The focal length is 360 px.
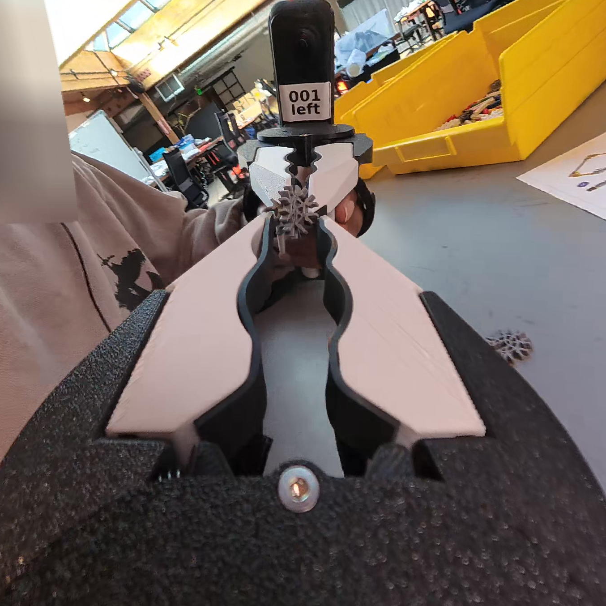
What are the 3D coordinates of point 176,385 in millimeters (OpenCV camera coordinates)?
(-25, 16, 73)

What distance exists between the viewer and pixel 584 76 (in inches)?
13.41

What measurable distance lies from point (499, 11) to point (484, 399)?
0.649 m

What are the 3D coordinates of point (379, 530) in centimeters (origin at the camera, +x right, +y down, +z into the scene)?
(1.0, 3.0, 5.2)

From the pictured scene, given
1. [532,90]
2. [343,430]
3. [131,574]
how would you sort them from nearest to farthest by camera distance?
1. [131,574]
2. [343,430]
3. [532,90]

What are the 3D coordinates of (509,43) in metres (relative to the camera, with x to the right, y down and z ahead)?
(0.305, -0.386, 0.495)

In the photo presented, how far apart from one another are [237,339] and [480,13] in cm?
389.9

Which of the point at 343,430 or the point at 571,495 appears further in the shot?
the point at 343,430

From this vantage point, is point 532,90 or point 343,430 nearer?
point 343,430

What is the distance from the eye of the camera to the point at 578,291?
20.4cm

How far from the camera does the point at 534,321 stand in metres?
0.204

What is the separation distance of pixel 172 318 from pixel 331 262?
1.87 inches

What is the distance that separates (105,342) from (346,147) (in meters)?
0.186

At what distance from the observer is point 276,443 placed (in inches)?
9.50

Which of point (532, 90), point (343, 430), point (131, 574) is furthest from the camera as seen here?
point (532, 90)

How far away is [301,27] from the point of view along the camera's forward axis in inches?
8.60

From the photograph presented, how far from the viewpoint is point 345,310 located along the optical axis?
93 millimetres

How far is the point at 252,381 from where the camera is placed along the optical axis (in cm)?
7.4

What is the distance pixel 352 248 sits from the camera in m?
0.113

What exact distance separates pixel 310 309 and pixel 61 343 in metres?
0.195

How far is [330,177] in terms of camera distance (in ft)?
0.584

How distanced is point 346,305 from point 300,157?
0.601 ft
